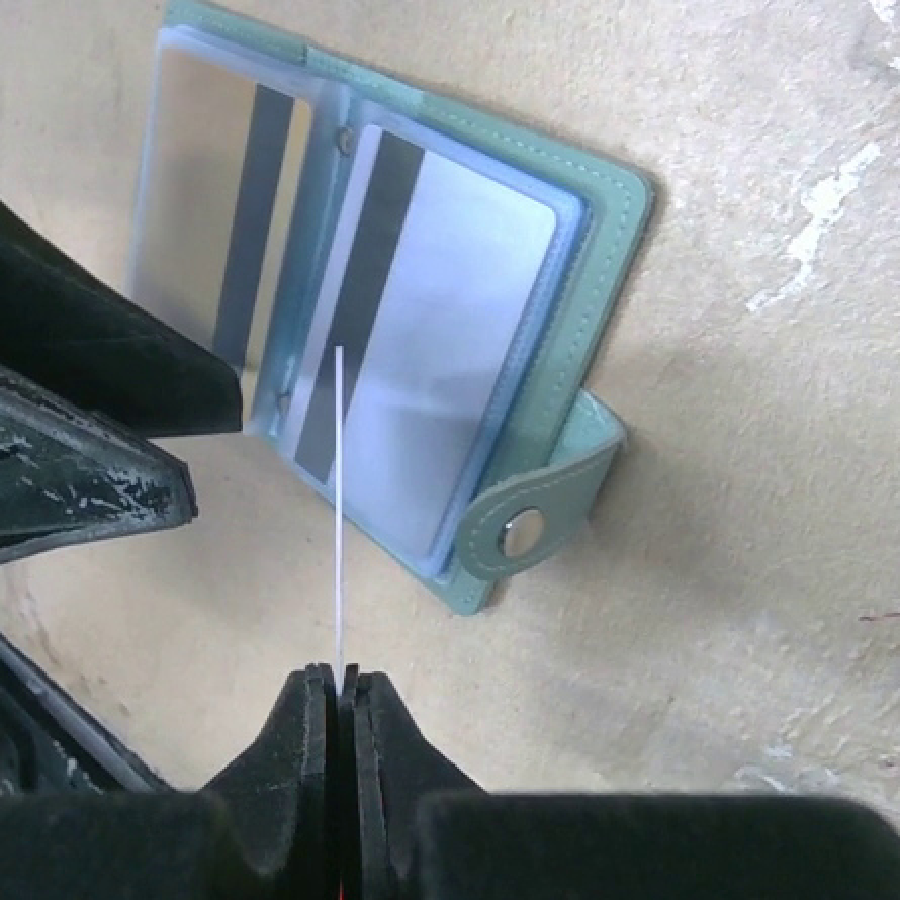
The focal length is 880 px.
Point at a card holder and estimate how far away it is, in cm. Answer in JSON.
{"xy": [373, 223], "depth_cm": 20.0}
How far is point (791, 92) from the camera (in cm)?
14.2
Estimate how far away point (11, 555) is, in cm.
17.8
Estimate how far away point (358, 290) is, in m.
0.207
